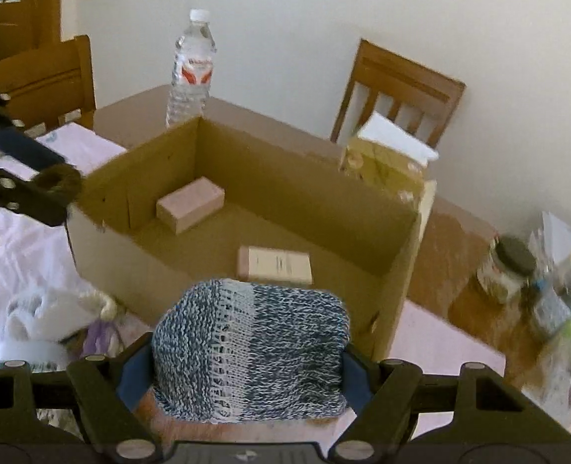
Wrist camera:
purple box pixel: Not in this picture.
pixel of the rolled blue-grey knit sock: column 251, row 358
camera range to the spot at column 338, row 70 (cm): 125.6
